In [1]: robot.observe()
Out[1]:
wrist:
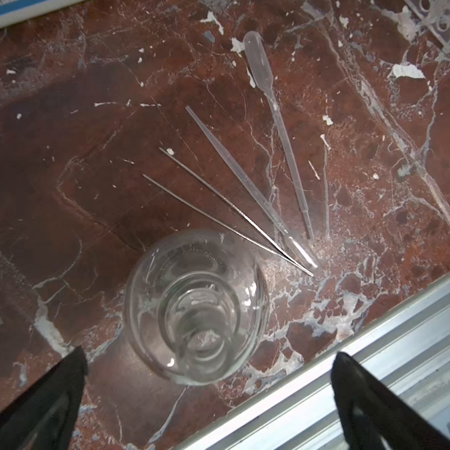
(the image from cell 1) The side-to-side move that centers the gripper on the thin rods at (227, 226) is 1.7 centimeters to the right.
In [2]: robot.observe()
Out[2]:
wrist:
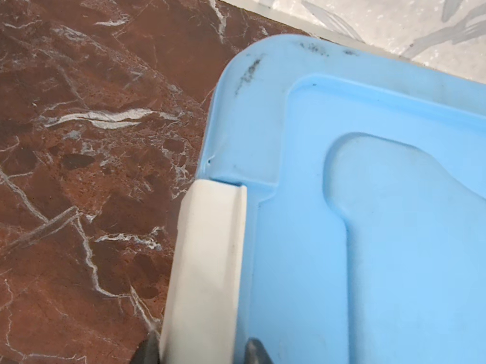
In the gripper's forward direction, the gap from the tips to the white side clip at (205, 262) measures 1.7 centimeters.
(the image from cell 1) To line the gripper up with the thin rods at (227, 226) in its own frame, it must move 0.6 centimeters up.
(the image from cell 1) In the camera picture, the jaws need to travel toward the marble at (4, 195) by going up.
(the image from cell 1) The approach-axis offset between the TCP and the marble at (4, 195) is 9.4 centimeters.
